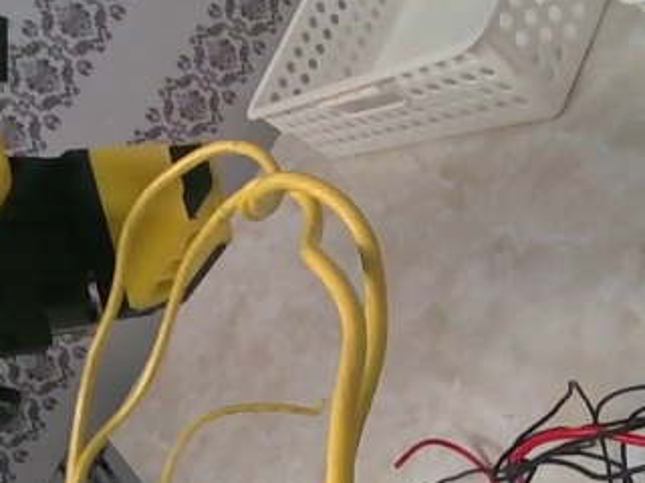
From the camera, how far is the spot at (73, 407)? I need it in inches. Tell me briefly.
The distance from the camera to the spot at (73, 407) is 30.6 inches.

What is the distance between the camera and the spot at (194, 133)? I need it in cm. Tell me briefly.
Looking through the camera, the spot at (194, 133) is about 80.9 centimeters away.

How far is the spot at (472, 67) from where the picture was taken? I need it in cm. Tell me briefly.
The spot at (472, 67) sits 45.5 centimeters from the camera.

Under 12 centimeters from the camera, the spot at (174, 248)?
no

